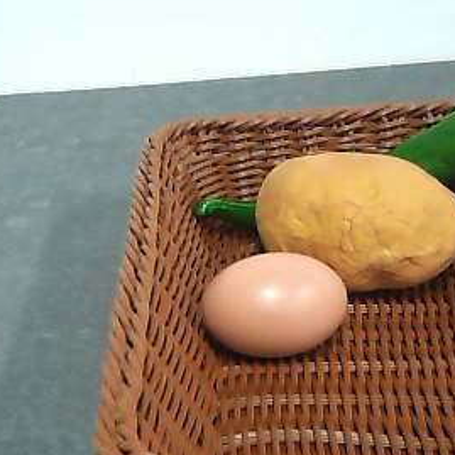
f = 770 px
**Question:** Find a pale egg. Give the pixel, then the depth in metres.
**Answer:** (274, 301), 0.30 m

